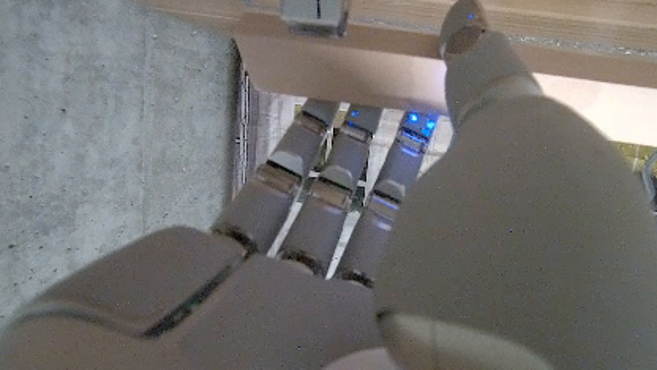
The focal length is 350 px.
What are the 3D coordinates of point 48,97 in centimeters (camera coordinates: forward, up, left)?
(49.3, 9.8, 33.5)

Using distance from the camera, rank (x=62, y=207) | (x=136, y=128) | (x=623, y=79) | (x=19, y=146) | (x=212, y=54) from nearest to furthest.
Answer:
(x=623, y=79) < (x=19, y=146) < (x=62, y=207) < (x=136, y=128) < (x=212, y=54)

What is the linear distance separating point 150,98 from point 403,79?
599mm

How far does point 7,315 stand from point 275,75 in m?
0.542

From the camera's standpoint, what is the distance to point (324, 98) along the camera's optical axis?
5.71 inches

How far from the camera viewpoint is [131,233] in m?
0.647

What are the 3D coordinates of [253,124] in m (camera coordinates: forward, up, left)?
(0.764, 0.115, 0.148)

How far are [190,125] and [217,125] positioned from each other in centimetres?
7.8

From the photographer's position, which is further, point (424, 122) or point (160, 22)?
point (160, 22)

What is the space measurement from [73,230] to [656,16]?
2.275 feet

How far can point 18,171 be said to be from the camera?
1.568 feet

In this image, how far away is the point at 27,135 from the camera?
18.95 inches

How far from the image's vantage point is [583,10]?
24.2 cm

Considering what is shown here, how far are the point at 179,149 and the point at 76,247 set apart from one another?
22.2 centimetres

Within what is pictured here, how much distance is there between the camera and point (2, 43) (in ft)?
1.455

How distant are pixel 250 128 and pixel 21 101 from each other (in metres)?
0.356

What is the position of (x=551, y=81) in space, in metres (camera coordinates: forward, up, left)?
(0.116, 0.035, -0.081)

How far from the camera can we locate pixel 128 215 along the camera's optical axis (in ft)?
2.077

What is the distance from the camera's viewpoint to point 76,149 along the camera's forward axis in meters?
0.536

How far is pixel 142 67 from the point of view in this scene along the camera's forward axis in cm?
60.9

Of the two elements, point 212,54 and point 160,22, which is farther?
point 212,54

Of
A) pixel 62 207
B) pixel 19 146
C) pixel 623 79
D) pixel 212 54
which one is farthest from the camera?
pixel 212 54

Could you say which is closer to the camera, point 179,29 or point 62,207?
point 62,207
